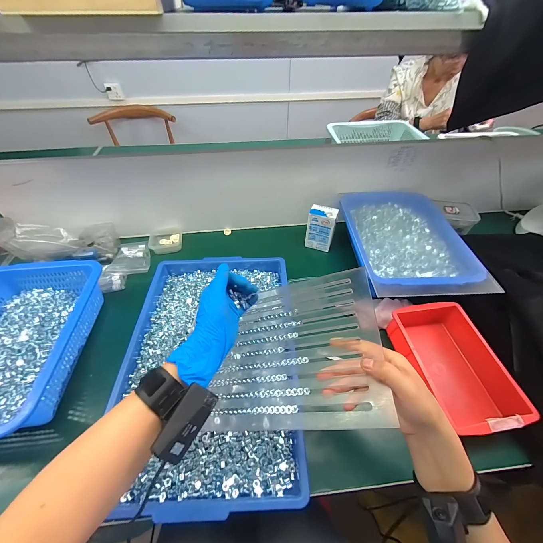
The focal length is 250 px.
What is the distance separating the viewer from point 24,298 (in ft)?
1.633

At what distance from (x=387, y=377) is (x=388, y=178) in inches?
21.54

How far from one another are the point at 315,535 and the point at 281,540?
57mm

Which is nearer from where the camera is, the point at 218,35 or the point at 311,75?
the point at 218,35

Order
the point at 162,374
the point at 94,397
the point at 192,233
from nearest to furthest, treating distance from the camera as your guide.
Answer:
the point at 162,374 → the point at 94,397 → the point at 192,233

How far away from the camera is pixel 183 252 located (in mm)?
666

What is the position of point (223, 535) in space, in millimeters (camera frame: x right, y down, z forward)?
(-78, 432, 405)

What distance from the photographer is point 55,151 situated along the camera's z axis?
1471 millimetres

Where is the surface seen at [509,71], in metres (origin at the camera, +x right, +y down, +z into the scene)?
(0.351, -0.294, 0.365)

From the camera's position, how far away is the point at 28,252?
1.868 ft

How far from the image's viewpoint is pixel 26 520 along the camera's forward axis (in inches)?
7.40

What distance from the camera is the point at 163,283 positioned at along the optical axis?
1.816 ft

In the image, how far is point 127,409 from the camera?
253 mm

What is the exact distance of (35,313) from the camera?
18.87 inches

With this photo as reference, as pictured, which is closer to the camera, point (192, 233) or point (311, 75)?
point (192, 233)

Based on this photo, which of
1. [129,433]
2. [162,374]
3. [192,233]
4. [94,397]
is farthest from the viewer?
[192,233]

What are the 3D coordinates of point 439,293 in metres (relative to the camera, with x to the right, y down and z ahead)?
(0.304, 0.039, 0.446)

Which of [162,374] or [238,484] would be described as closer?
[162,374]

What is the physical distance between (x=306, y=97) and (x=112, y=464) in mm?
2069

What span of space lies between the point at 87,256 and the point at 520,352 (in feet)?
2.929

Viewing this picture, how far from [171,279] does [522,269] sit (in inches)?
29.05

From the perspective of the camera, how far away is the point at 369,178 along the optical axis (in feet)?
2.154

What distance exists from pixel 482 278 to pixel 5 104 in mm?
2117
